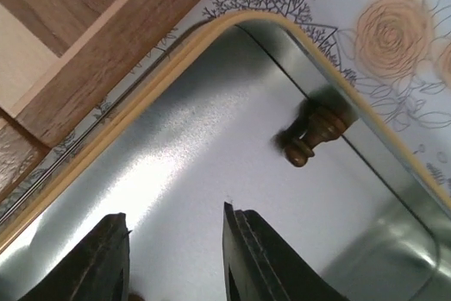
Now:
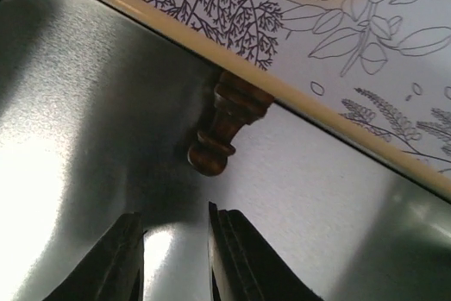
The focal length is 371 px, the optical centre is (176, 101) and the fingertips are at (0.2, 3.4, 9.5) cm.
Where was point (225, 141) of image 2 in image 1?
[310, 147]
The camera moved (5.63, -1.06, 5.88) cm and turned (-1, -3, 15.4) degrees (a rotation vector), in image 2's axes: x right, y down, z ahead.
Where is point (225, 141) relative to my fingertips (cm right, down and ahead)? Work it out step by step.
Match in image 1: (310, 147)
Lens distortion: small
With the camera's turn undone = (310, 147) rotated by (1, 3, -15.4) degrees = (339, 101)
Parallax in x = 339 − 225 = 114 px
Pixels from centre = 339 − 176 = 163 px
Depth = (focal length × move right − pixels from centre × move ahead) / parallax = (371 × 5.63 − 163 × 5.88) / 114 = (2088.73 − 958.44) / 114 = 1130.29 / 114 = 9.9 cm
Right of the camera = (x − centre x) × depth / focal length = (225 − 176) × 9.9 / 371 = 1.3 cm
Down from the camera = (y − centre y) × depth / focal length = (141 − 101) × 9.9 / 371 = 1.1 cm
From the fingertips = (right, down, depth) − fingertips = (1.3, 1.1, 9.9) − (0.2, 3.4, 9.5) = (1.1, -2.3, 0.4) cm
Would closing now pinch that exact spot? no
